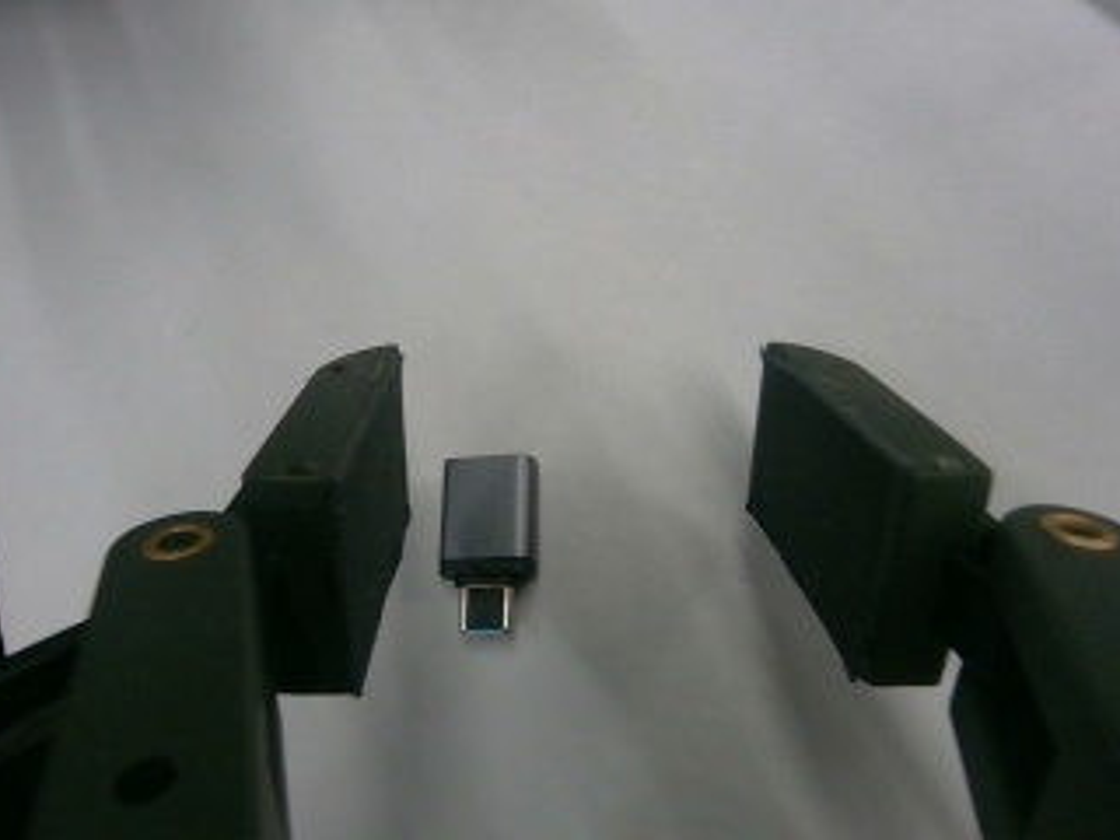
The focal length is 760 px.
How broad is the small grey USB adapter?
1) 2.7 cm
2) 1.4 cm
2)
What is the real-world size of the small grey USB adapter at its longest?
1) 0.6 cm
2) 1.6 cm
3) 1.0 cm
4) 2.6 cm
4)
